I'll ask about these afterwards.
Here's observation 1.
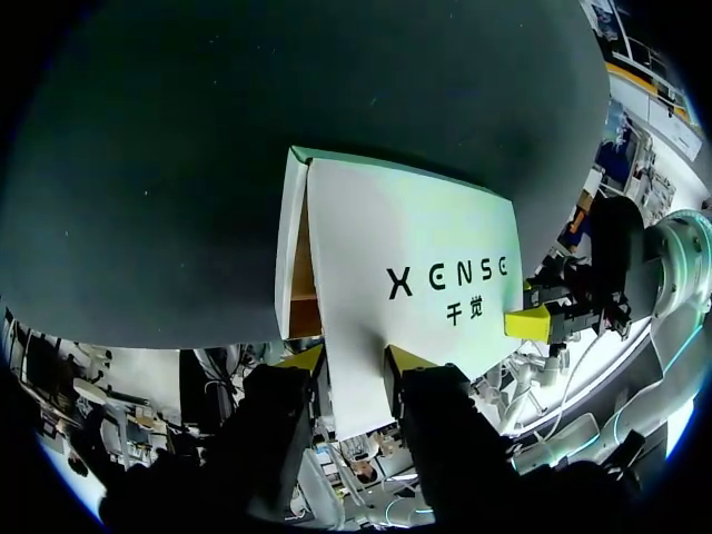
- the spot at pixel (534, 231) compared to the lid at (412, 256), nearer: the lid at (412, 256)
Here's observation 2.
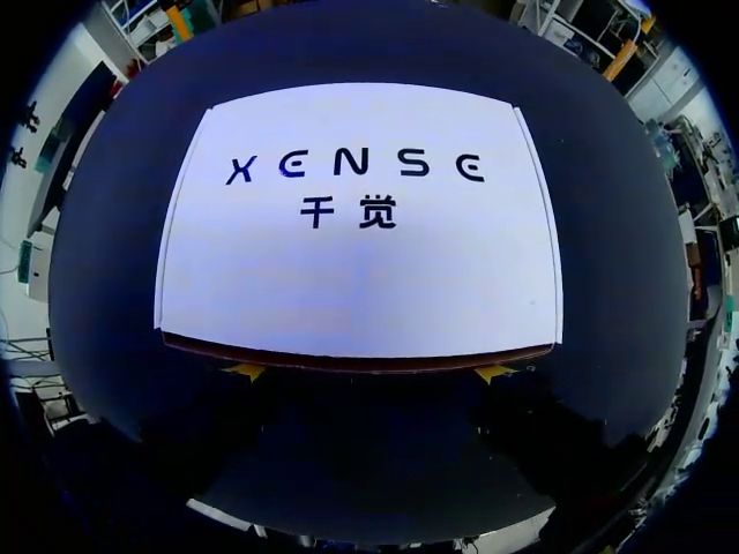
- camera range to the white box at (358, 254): 3.4 in
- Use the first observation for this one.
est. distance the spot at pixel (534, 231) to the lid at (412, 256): 15.4 in
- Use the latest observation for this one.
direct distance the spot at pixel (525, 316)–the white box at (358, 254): 2.8 in
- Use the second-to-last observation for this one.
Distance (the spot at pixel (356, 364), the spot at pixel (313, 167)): 3.5 in
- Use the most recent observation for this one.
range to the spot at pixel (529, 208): 3.6 in
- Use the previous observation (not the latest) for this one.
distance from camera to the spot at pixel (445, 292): 4.8 in
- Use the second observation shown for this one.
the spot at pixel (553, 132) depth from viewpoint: 5.8 in
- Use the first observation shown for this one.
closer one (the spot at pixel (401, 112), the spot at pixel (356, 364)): the spot at pixel (356, 364)
